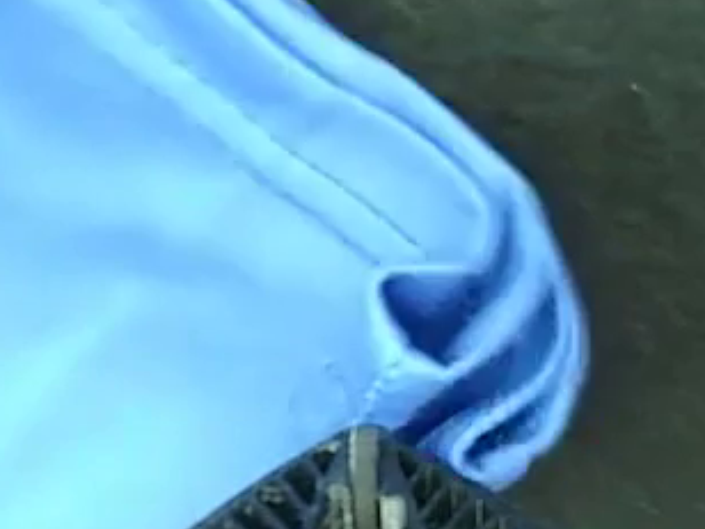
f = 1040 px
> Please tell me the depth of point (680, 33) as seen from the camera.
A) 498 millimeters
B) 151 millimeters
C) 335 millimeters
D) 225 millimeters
B
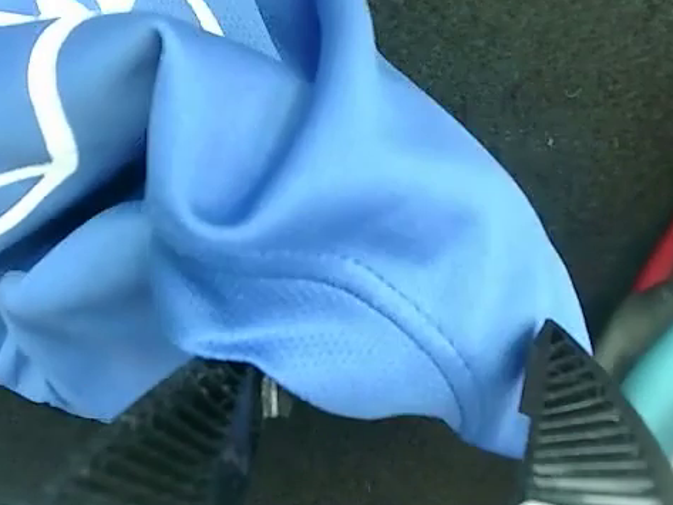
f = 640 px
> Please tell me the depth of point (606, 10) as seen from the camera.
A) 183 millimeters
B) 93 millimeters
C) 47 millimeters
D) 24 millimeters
A
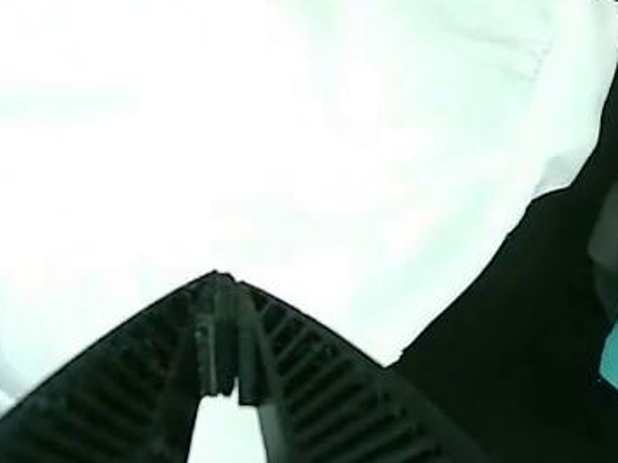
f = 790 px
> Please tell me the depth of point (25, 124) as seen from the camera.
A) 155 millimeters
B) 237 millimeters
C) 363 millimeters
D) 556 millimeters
B
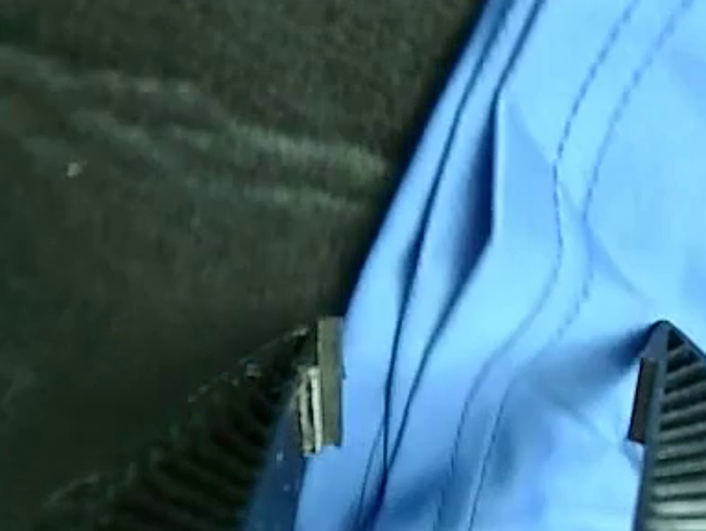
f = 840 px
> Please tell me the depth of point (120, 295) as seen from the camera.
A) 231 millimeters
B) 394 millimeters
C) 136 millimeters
C
